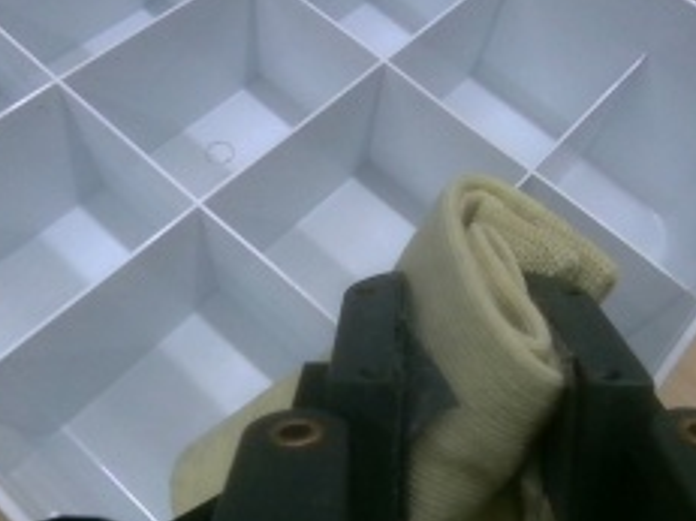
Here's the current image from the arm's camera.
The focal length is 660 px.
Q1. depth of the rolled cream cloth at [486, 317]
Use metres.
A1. 0.081 m

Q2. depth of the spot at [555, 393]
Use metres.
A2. 0.077 m

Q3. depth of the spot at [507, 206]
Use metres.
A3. 0.107 m

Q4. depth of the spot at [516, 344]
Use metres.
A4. 0.078 m

